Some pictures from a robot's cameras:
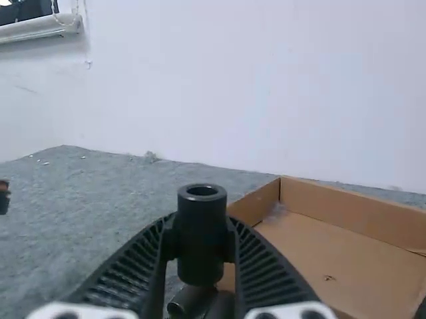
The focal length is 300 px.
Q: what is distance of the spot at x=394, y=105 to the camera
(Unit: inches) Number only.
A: 15.3
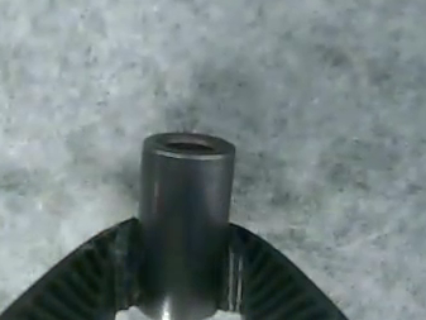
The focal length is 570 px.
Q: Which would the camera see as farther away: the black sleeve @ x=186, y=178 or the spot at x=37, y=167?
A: spot at x=37, y=167
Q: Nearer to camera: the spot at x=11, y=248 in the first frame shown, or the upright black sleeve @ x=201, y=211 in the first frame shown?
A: upright black sleeve @ x=201, y=211 in the first frame shown
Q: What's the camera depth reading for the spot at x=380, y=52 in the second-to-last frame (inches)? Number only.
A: 14.8
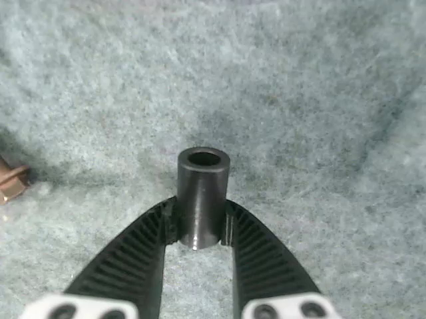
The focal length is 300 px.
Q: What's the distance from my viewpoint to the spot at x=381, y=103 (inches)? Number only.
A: 4.9
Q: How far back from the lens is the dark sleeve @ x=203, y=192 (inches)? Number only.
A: 4.2
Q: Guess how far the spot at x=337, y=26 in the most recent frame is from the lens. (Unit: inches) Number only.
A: 4.6
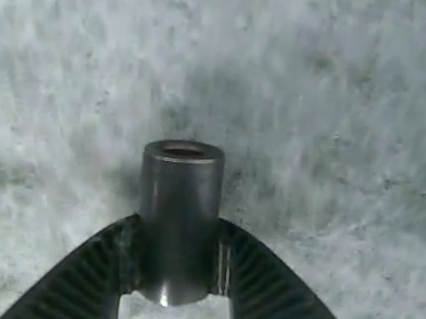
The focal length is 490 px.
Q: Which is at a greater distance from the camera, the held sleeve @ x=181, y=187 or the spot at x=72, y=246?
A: spot at x=72, y=246
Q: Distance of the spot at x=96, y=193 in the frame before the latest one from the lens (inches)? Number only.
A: 5.5
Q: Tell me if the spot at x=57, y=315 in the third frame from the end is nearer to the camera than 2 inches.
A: No.
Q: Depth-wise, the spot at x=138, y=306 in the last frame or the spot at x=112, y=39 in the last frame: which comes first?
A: spot at x=112, y=39 in the last frame
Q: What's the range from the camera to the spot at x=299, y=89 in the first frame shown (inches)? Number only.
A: 17.3
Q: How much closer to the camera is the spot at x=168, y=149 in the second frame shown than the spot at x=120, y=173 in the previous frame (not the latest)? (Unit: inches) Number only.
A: 1.1
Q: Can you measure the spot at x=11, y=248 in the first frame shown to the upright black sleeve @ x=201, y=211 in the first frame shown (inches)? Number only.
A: 11.7
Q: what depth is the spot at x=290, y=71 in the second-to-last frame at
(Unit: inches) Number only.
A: 4.8
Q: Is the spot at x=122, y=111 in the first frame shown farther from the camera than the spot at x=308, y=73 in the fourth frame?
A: Yes.
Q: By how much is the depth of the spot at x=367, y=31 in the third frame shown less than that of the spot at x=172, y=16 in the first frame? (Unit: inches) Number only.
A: 15.0
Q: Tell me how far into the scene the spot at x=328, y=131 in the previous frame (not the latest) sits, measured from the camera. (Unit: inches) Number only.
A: 5.1
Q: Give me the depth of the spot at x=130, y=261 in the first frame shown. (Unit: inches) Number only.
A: 3.6
